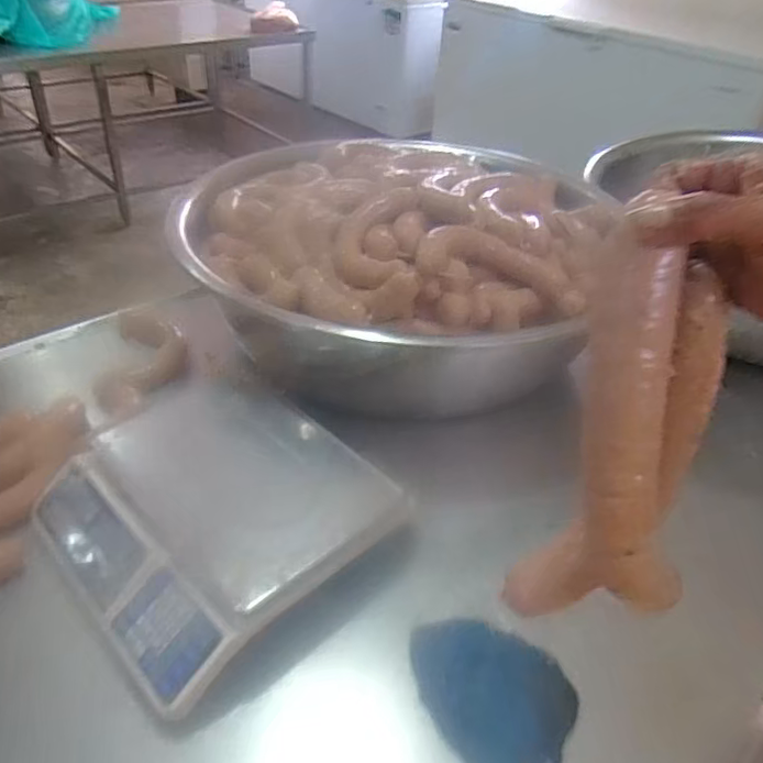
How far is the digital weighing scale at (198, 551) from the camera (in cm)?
73.8
